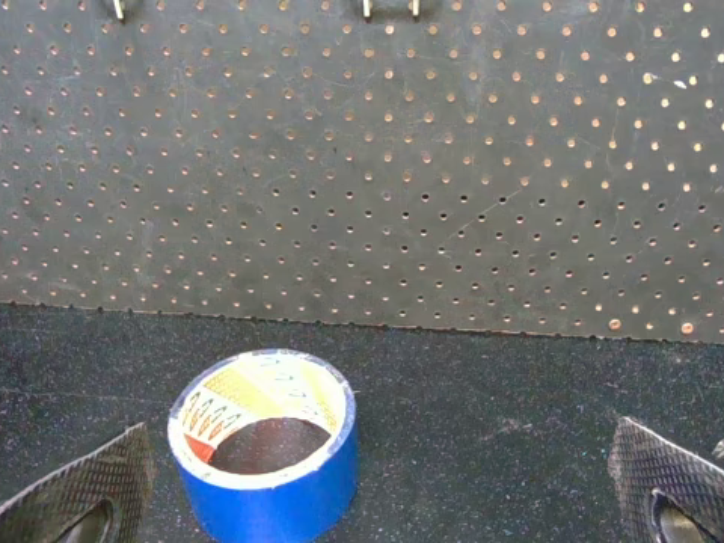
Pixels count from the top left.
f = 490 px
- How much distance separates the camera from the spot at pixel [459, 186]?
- 29.5 cm.
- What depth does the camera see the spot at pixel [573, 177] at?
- 28.2 cm.
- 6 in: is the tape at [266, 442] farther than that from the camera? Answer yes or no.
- Yes.
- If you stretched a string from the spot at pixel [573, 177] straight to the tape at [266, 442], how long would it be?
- 23.0 cm.
